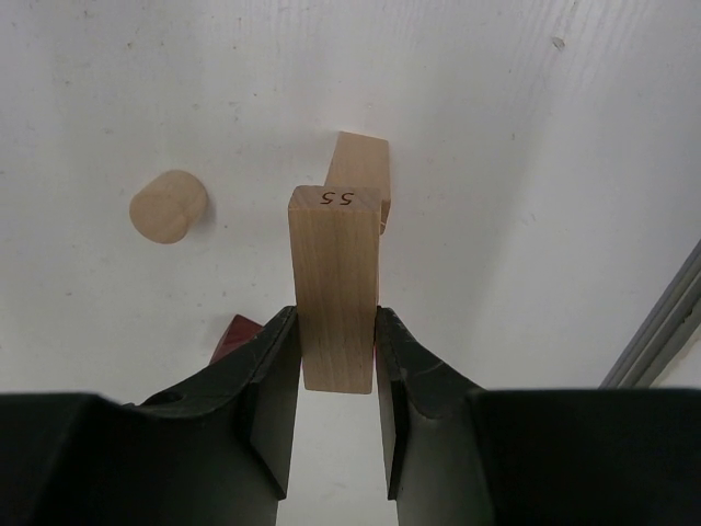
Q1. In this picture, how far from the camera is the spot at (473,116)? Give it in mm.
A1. 205 mm

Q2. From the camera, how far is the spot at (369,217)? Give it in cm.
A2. 11.2 cm

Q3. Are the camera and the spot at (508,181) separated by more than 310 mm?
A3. No

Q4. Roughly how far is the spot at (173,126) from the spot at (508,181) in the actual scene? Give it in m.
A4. 0.173 m

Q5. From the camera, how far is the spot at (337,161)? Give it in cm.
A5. 18.4 cm

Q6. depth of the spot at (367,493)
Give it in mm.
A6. 384 mm

